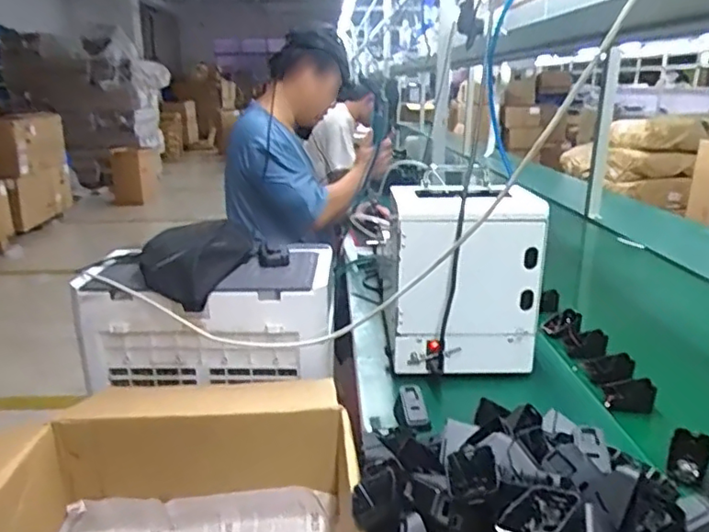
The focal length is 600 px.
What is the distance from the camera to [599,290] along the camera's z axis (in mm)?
2125

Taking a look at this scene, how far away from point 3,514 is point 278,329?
0.481 metres

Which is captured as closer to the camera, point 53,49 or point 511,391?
point 511,391

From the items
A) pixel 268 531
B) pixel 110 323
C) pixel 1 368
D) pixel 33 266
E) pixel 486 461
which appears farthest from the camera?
pixel 33 266

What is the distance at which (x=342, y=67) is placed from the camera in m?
1.816

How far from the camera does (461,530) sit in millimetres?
541

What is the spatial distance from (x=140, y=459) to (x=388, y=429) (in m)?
0.325

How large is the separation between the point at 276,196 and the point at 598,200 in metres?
1.201

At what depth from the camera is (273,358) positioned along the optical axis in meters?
1.011

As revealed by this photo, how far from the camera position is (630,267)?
2056mm

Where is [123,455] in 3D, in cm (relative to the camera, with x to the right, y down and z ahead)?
(-28.5, 23.4, 73.1)

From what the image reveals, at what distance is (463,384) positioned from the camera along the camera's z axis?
3.164 feet

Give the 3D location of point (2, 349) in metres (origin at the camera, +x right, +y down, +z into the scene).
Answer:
(-1.181, 0.281, 1.988)

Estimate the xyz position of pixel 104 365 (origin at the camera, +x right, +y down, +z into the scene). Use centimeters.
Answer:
(-40.5, 16.1, 96.2)

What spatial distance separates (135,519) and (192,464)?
0.098 metres

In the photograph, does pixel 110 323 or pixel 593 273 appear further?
pixel 593 273

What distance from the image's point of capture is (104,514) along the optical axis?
737 millimetres

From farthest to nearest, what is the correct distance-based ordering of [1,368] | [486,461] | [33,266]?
1. [33,266]
2. [1,368]
3. [486,461]

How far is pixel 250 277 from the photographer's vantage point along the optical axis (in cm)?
101.2

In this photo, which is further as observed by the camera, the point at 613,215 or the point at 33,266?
the point at 33,266

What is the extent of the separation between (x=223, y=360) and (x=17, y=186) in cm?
174.2

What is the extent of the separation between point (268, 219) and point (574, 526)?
1.226 meters

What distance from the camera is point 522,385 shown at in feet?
3.165
